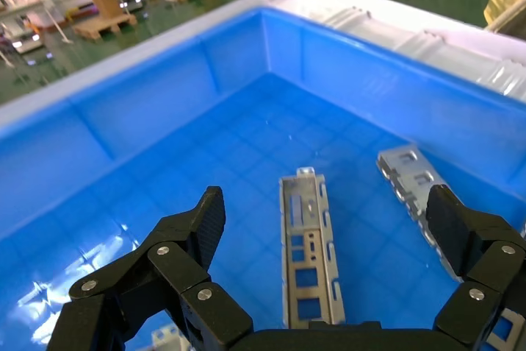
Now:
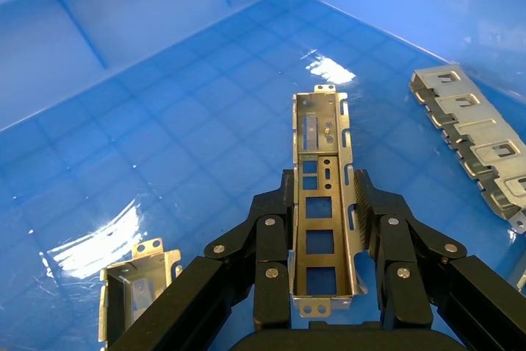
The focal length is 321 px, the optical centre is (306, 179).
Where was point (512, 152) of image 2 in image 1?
hidden
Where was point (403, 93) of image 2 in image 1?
[372, 170]
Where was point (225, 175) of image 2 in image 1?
[224, 254]
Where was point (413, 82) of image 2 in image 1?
[380, 161]
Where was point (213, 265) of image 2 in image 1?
on the gripper
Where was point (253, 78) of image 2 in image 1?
[243, 161]
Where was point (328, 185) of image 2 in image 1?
[313, 257]
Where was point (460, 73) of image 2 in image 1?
[417, 152]
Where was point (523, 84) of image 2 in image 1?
[468, 160]
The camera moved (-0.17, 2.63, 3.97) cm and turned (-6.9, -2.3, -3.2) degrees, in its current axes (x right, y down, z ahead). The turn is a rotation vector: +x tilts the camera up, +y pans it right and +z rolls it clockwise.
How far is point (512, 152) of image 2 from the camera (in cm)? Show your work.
Match in image 1: hidden, so can't triangulate
Depth by eye ≈ 19.1 cm
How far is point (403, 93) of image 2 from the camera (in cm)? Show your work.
Match in image 1: (372, 170)
Lens distortion: small
Without the rotation = (372, 170) rotated by (6.9, 2.3, 3.2) degrees = (388, 135)
Disparity in y = 135 − 93 = 42 px
Pixels from centre = 135 − 179 = -44 px
Depth = (focal length × move down − pixels from centre × move ahead) / disparity = (321 × 2.63 − (-44) × 3.97) / 42 = (844.23 − (-174.68)) / 42 = 1018.91 / 42 = 24.3 cm
